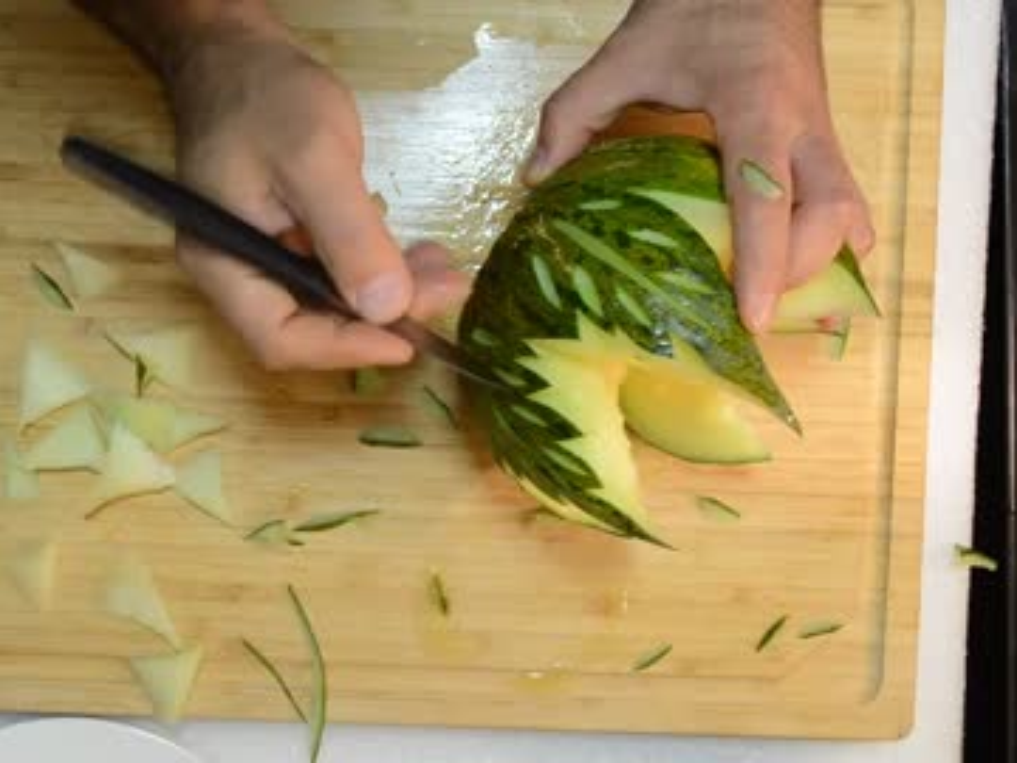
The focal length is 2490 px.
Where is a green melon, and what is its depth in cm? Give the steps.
Location: (625, 329)
Edge pixels: (557, 512), (696, 142)
Size in pixels = √((696 − 557)² + (512 − 142)²) = 395 px
True size ≈ 14.3 cm
Distance = focal length × true size ÷ size in pixels = 2490 × 14.3 ÷ 395 = 90.1 cm
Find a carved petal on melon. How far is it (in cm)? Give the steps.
Location: (795, 300)
Edge pixels: (634, 190), (877, 315)
Size in pixels = √((877 − 634)² + (315 − 190)²) = 273 px
True size ≈ 10.1 cm
Distance = focal length × true size ÷ size in pixels = 2490 × 10.1 ÷ 273 = 92.1 cm
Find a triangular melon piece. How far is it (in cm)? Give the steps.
Location: (159, 422)
Edge pixels: (103, 408), (224, 428)
Size in pixels = √((224 − 103)² + (428 − 408)²) = 123 px
True size ≈ 4.9 cm
Distance = focal length × true size ÷ size in pixels = 2490 × 4.9 ÷ 123 = 99.2 cm
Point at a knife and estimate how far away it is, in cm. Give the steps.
Location: (244, 244)
Edge pixels: (63, 142), (504, 385)
Size in pixels = √((504 − 63)² + (385 − 142)²) = 504 px
True size ≈ 18.1 cm
Distance = focal length × true size ÷ size in pixels = 2490 × 18.1 ÷ 504 = 89.4 cm
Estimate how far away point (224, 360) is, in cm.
99.1
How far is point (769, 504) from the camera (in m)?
0.99
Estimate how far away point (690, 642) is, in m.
1.00
